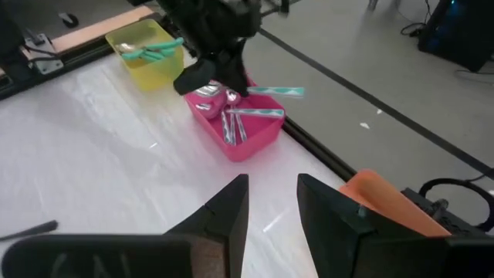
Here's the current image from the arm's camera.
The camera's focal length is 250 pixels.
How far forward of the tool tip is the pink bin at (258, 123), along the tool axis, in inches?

Close to 15.4 in.

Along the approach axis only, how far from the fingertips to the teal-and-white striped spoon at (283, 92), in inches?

Around 13.2 in forward.

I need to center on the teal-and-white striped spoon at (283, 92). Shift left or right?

right

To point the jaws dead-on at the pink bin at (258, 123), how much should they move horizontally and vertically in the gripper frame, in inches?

Shift 0.4 in right and 3.6 in down.

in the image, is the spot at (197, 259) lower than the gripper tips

Yes.

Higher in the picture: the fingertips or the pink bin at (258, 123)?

In the picture, the pink bin at (258, 123) appears higher than the fingertips.

